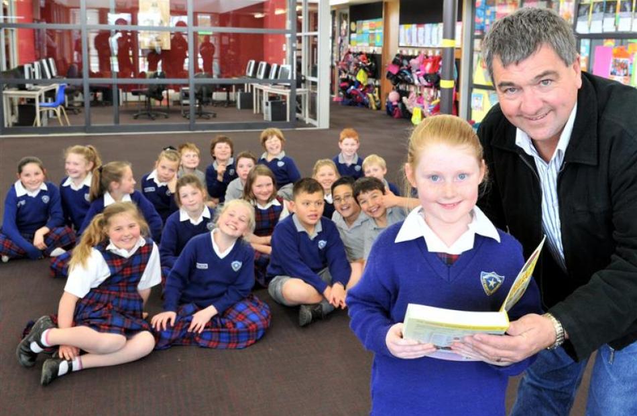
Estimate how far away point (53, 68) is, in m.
10.742
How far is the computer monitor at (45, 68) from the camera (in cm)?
1068.0
